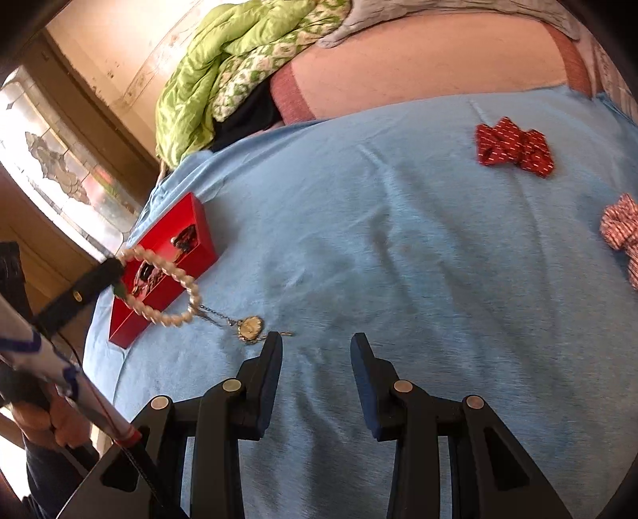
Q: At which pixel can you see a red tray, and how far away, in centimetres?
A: (199, 232), 31.2 centimetres
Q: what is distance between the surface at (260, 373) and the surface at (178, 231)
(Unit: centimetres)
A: 43.9
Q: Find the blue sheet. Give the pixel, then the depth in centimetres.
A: (399, 260), 18.3 centimetres
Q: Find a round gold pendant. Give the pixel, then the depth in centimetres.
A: (249, 327), 21.0 centimetres
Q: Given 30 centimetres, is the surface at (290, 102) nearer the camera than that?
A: no
